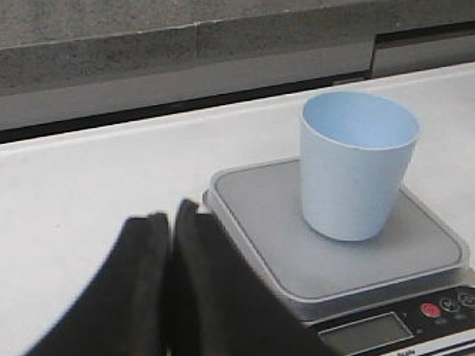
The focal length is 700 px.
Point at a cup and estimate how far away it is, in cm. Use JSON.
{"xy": [360, 134], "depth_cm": 49.0}
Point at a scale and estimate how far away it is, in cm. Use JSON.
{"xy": [398, 301], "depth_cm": 44.9}
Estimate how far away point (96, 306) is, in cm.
8.8
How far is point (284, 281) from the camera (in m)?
0.443
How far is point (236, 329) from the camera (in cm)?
8.0
